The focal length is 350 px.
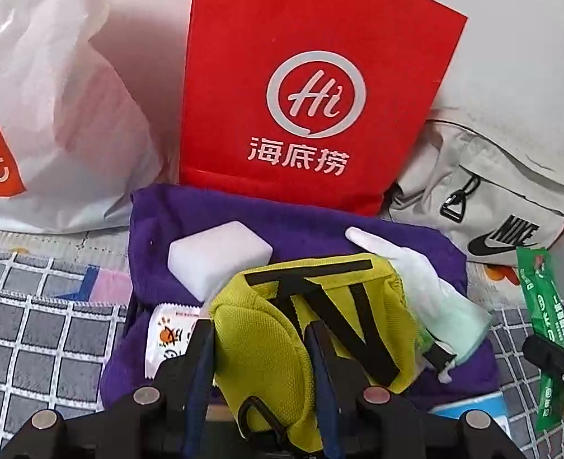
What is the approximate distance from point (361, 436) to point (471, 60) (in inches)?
18.76

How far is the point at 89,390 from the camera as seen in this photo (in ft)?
0.69

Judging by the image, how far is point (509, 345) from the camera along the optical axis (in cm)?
34.6

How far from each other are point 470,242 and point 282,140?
10.95 inches

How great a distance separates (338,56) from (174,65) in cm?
19.5

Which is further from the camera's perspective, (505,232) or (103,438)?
(505,232)

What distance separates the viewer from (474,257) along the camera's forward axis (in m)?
0.42

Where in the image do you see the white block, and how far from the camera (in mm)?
(217,255), 279 mm

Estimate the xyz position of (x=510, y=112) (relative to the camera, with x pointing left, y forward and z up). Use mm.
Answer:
(-362, 433, 185)

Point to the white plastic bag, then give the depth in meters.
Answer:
(25, 77), 0.157 meters

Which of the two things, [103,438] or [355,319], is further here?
[355,319]

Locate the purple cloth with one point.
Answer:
[310, 230]

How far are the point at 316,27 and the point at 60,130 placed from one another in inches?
8.02

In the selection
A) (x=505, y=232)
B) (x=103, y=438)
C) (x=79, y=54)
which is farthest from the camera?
(x=505, y=232)

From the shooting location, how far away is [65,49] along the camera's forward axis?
16.2cm

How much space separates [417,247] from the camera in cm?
38.3

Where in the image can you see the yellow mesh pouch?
[263,339]

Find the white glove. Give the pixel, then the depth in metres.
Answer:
[410,269], 0.315 metres

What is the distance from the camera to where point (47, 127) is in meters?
0.18

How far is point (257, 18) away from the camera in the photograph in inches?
8.96

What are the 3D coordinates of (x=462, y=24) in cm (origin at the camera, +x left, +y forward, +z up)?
(-16.1, 23.2, 18.0)

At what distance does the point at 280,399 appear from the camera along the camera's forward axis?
105mm
